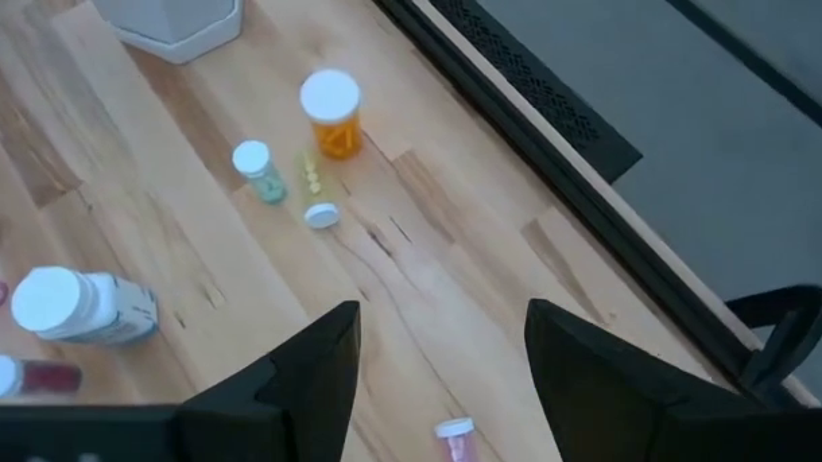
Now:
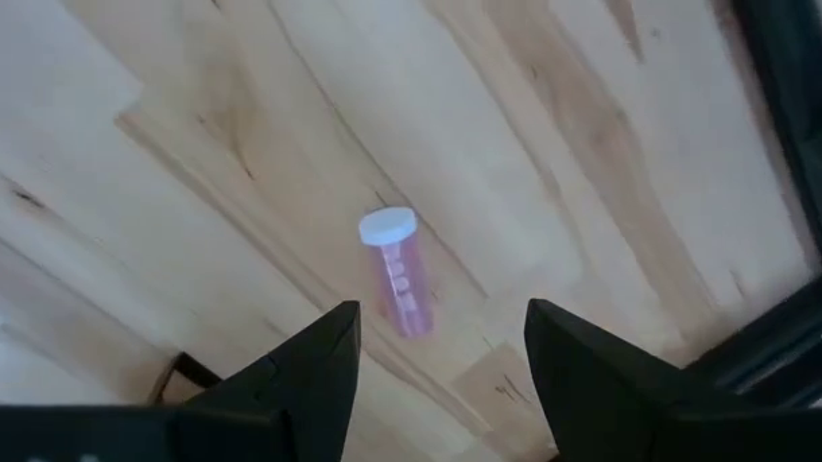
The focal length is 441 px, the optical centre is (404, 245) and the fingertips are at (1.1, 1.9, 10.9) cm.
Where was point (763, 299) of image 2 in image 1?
out of view
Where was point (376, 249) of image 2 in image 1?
[446, 441]
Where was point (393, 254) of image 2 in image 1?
[457, 445]
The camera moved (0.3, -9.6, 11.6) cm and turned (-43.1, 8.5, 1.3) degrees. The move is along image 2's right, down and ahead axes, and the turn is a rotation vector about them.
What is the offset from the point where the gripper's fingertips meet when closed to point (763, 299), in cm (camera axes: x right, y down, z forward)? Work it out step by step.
Match in image 1: out of view, so can't triangulate
Depth by eye ≈ 27.2 cm
Right of the camera ≈ 22.5 cm
Down from the camera ≈ 3.4 cm
From the fingertips = (right, down, depth) - fingertips = (22.5, 3.4, 27.2) - (1.1, 1.9, 10.9) = (21.4, 1.5, 16.3) cm
Between the fingers? no
